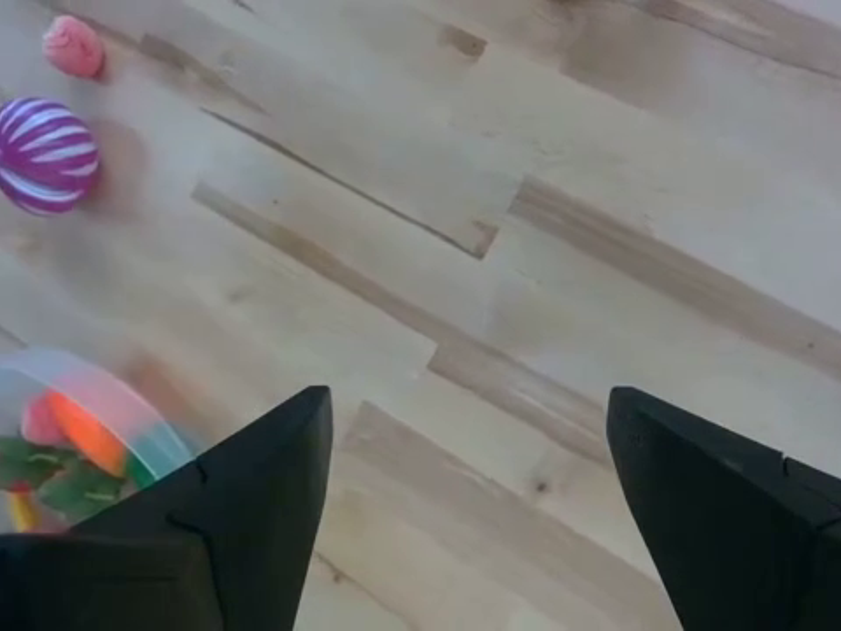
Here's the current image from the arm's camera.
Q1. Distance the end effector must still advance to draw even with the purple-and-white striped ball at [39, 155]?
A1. 7.5 inches.

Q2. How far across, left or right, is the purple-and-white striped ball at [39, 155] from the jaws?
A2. Left: 8.0 inches.

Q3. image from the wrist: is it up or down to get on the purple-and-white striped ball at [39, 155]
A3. Up.

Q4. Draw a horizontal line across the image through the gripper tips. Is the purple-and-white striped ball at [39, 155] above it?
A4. Yes.

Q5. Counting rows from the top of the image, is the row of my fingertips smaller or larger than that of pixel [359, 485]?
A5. Smaller.

